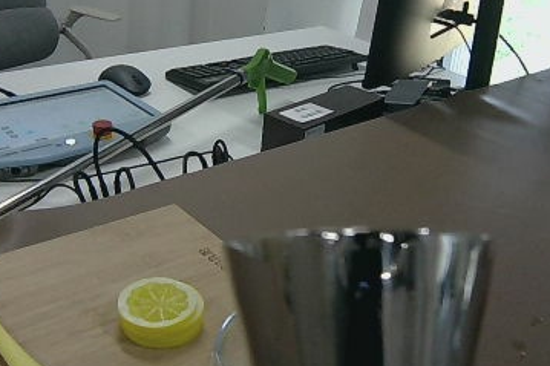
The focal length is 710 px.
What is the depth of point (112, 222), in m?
0.67
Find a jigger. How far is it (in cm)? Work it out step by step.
Position in the image: (362, 319)
Endpoints: (252, 350), (472, 350)
Apparent span = 472 - 252 = 220 px
True span ≈ 4.2 cm
Distance = focal length · true span / apparent span = 710 · 4.2 / 220 = 13.6 cm
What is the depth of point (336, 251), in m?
0.13
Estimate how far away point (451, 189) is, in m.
0.84
